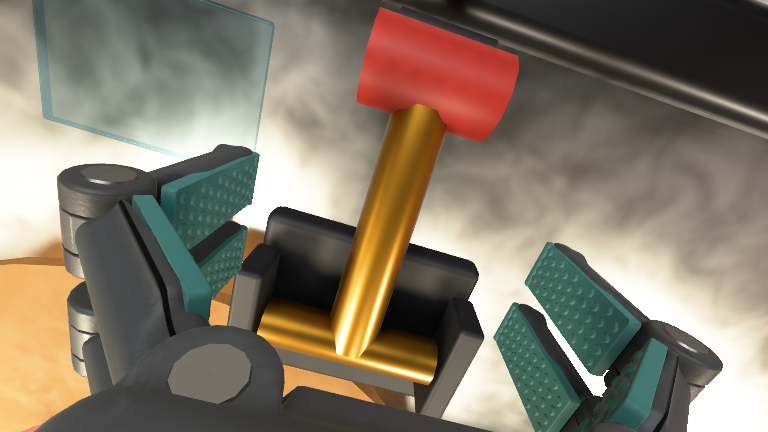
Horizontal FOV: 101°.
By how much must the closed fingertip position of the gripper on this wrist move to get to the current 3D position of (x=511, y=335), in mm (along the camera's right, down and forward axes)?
(49, 33, 1)

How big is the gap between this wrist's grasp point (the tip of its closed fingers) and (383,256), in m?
0.044

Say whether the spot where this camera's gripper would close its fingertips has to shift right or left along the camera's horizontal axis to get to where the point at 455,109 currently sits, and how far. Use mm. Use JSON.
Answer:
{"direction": "right", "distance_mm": 32}

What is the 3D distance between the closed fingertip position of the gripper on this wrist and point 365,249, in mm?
47

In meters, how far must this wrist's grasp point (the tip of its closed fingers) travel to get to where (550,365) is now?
0.066

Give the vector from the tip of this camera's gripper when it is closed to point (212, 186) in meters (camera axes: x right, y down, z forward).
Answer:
(-0.049, -0.024, -0.041)

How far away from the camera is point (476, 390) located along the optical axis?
389 mm

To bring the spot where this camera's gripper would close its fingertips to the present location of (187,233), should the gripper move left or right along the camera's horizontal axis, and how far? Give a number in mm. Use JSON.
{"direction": "left", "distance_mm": 53}

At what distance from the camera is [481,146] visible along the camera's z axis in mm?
280

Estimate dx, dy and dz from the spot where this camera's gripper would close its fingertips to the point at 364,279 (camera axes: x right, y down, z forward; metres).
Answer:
(-0.013, 0.019, 0.046)

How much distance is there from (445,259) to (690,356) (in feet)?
0.444

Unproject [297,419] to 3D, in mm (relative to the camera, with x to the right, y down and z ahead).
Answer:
(-9, 22, 34)

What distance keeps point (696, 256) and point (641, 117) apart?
0.525 feet

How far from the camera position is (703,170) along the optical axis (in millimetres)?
283

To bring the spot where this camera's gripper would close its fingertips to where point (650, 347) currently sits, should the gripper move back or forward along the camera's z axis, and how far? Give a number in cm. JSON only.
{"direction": "back", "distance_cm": 5.5}

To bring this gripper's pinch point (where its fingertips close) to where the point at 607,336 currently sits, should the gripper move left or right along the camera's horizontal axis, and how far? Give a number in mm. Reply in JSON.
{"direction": "right", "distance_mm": 59}

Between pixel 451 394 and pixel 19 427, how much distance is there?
0.435m

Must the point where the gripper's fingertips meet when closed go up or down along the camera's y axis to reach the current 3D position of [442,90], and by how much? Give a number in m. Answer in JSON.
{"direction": "up", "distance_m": 0.074}

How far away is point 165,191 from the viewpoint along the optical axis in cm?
7.2

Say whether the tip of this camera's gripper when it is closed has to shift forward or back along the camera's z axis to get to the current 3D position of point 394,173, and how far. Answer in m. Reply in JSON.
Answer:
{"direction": "forward", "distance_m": 0.035}
